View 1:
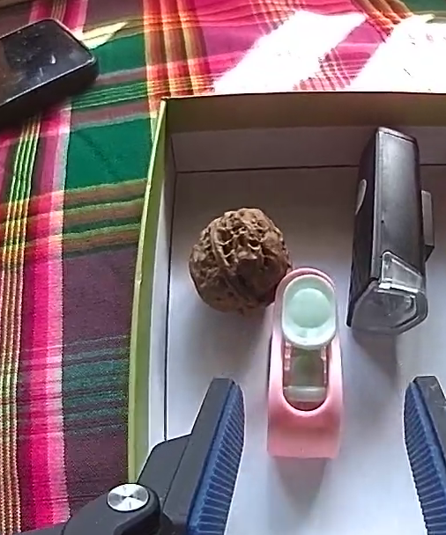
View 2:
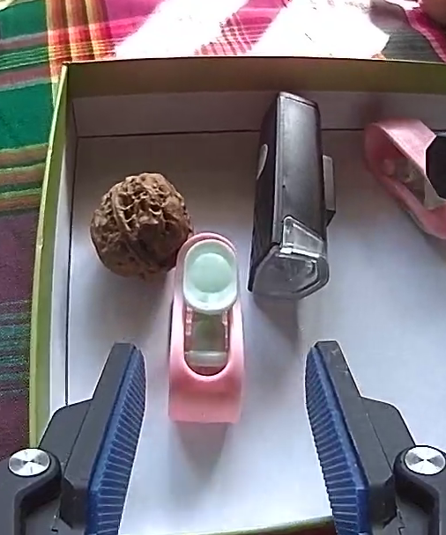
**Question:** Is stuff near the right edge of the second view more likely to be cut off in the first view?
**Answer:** yes

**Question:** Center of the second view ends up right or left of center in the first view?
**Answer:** right

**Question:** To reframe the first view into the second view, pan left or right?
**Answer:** right

